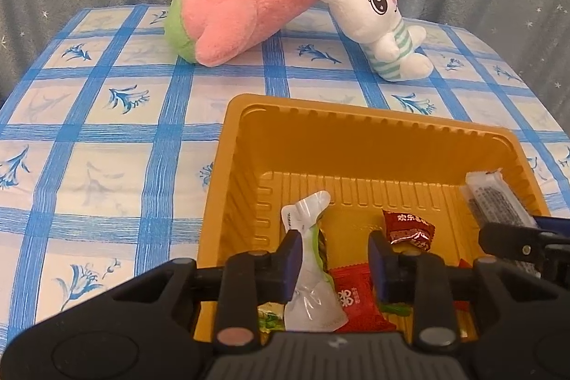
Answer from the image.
If the shiny dark-red foil candy at column 409, row 231 were nudged slightly to the left from the camera's view, would the shiny dark-red foil candy at column 409, row 231 and the crinkly white-and-green packet at column 312, row 269 end up further apart or closer together? closer together
Dragging the shiny dark-red foil candy at column 409, row 231 to the right in the image: toward the centre or away from the centre? away from the centre
If the items were numbered upward starting from the bottom of the picture, which of the flat red sachet at column 353, row 299 or the shiny dark-red foil candy at column 409, row 231 gets the larger number? the shiny dark-red foil candy
